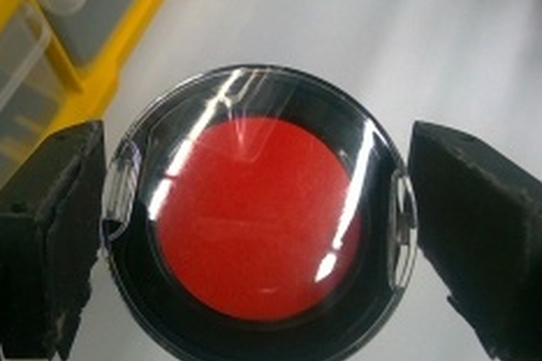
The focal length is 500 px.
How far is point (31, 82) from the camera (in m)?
0.21
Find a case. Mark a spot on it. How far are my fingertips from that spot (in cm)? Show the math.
Where the fingertips would meet: pixel (256, 158), depth ~ 11.4 cm
Case: pixel (255, 220), depth ~ 8.3 cm
Forward = object depth - fingertip depth = 8.3 - 11.4 = -3.1 cm
Right of the fingertips ~ -0.3 cm
Down from the fingertips ~ 0.8 cm
Straight-line distance = sqrt(forward**2 + right**2 + down**2) = sqrt((-3.1)**2 + (-0.3)**2 + 0.8**2) = 3.2 cm
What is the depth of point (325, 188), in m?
0.09
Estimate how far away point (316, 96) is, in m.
0.09
